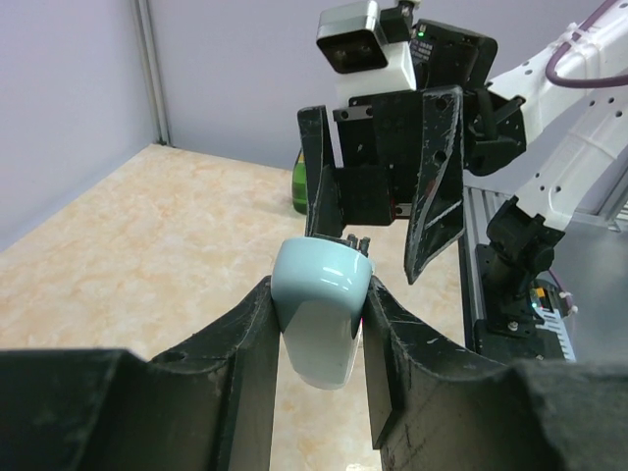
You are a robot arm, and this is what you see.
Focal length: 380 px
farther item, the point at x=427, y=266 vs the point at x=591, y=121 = the point at x=427, y=266
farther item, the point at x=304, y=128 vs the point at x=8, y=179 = the point at x=8, y=179
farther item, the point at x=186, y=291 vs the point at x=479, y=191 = the point at x=479, y=191
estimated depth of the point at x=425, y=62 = 30.5cm
